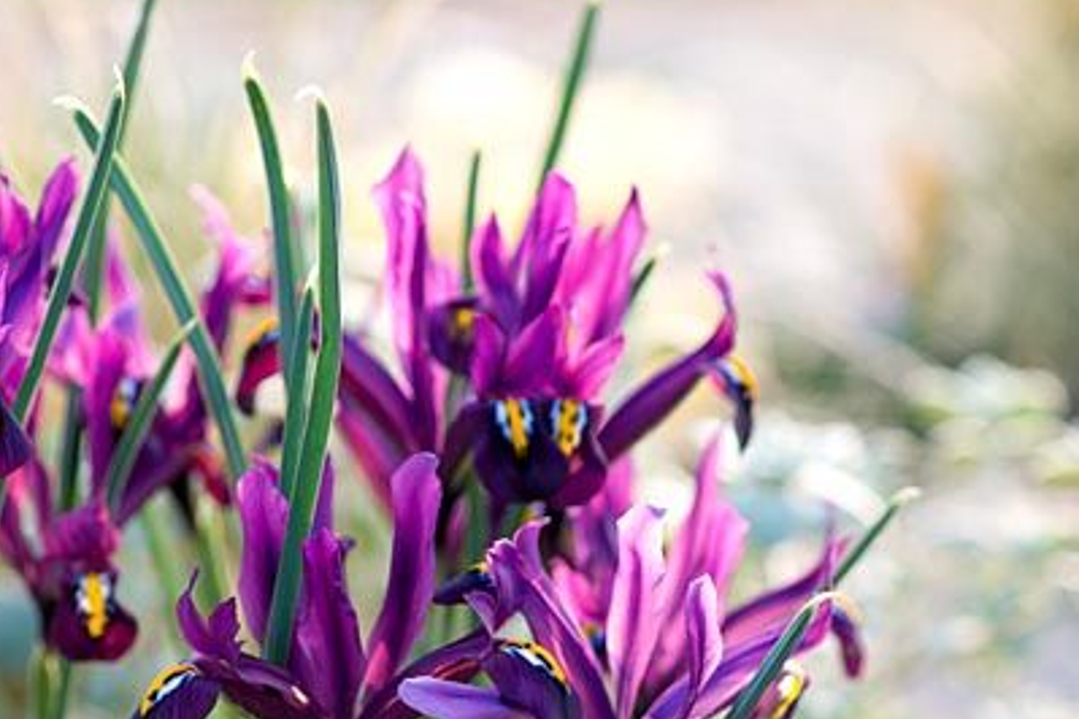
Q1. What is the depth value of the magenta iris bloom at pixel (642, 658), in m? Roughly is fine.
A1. Around 0.65 m.

